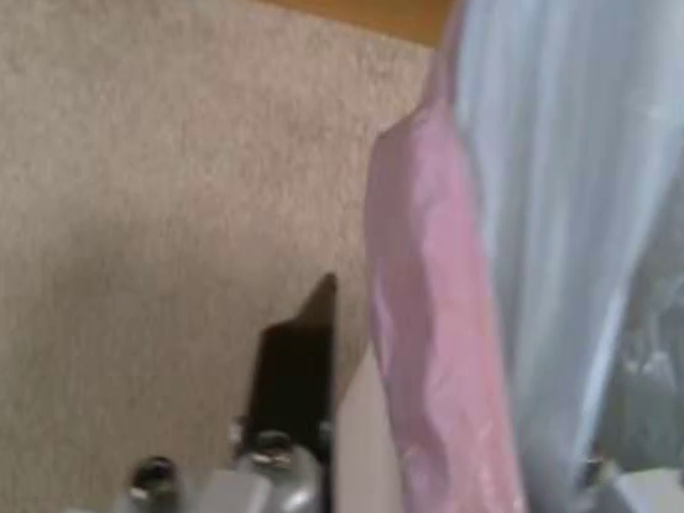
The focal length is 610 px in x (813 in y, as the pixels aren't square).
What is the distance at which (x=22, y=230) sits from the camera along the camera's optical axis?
33.4 cm

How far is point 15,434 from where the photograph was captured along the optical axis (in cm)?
29.9

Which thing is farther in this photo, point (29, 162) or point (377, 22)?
point (377, 22)

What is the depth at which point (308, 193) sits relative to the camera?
0.40m

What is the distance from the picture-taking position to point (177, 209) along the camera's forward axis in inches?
14.45

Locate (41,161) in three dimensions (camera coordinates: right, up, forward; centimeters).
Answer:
(-17.4, 4.1, 35.1)

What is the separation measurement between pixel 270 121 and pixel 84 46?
0.12m

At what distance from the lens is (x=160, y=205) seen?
365 mm

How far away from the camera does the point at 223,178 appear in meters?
0.38

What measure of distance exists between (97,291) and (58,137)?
0.08 meters

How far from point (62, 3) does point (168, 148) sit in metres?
0.10

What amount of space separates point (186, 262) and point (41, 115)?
10.8 cm

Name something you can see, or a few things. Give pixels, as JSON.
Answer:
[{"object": "pink rim band", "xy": [454, 441]}]

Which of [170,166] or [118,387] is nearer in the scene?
[118,387]

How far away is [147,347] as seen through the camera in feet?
1.10

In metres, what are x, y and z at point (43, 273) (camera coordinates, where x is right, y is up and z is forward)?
(-0.164, -0.007, 0.330)

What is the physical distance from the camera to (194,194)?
1.228ft
